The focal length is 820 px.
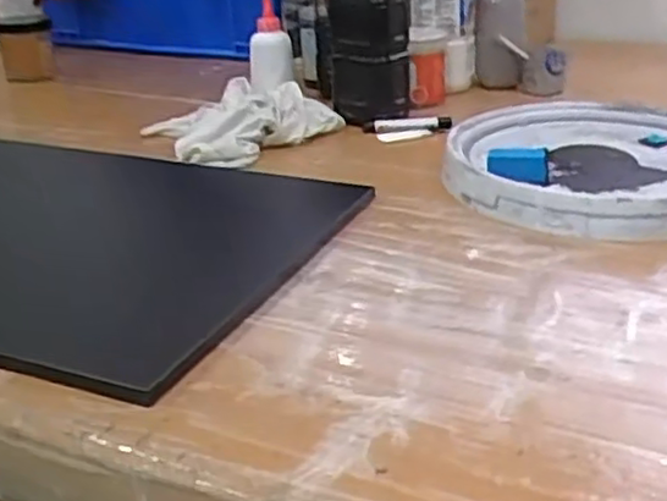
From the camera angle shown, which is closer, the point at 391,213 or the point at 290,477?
the point at 290,477

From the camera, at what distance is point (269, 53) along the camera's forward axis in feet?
3.73

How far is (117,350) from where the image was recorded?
1.03m

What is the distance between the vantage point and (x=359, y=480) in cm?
42.8

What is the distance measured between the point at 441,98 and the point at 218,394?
0.74 meters

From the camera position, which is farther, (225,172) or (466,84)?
(466,84)

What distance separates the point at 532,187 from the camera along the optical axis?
2.402ft

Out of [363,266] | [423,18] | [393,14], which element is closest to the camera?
[363,266]

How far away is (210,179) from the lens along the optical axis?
2.964ft

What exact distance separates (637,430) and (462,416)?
98mm

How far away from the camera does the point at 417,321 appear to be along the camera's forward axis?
584 mm

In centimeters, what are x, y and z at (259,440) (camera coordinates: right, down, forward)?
(-4.1, 10.7, 46.5)

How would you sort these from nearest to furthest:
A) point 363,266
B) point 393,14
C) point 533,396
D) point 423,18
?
point 533,396, point 363,266, point 393,14, point 423,18

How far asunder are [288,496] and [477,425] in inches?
4.65

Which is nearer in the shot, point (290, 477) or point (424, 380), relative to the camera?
point (290, 477)

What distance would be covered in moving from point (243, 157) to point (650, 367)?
1.751ft

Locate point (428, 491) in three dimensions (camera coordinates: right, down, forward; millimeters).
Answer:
(48, 123, 420)

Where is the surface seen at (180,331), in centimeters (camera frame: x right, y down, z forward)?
(-18.8, 10.0, 101.7)

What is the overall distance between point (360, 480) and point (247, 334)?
17.2 cm

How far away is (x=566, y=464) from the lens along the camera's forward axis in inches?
17.18

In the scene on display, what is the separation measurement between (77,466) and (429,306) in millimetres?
265

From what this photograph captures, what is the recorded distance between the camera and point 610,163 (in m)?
0.82

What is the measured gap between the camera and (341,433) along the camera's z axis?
0.47m
